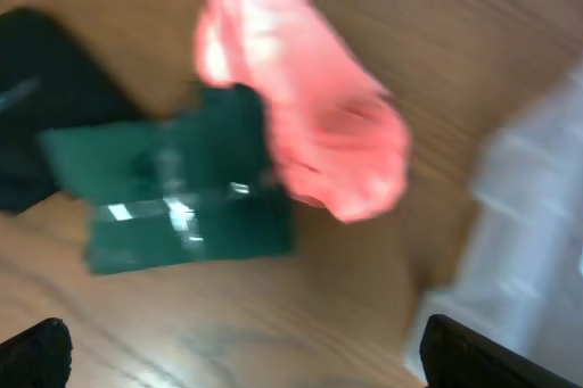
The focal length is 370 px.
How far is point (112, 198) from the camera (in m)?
0.276
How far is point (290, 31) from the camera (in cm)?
31.4
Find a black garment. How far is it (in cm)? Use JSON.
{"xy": [14, 62], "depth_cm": 32.1}
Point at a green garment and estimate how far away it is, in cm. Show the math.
Location: (105, 157)
Endpoints: (97, 211), (272, 164)
Size in pixels = √((272 - 97)² + (211 - 164)²) = 181 px
True size ≈ 14.0 cm
Depth = focal length · true size / size in pixels = 370 · 14.0 / 181 = 28.6 cm
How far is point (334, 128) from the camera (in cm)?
29.8
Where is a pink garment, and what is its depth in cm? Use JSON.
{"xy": [270, 47], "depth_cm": 31.1}
